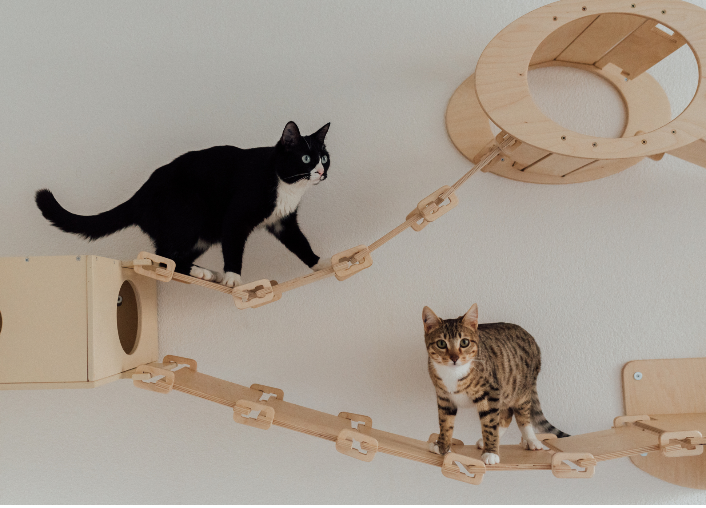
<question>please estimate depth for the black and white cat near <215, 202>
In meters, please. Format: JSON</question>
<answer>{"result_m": 1.25}</answer>
